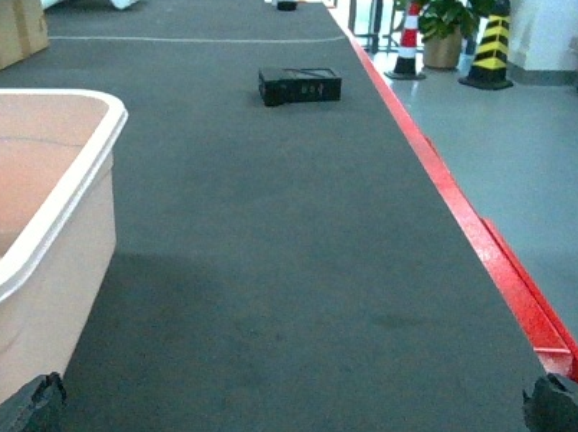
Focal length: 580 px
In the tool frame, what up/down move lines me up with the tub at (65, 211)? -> 7.0cm down
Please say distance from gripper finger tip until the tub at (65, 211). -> 25.7cm
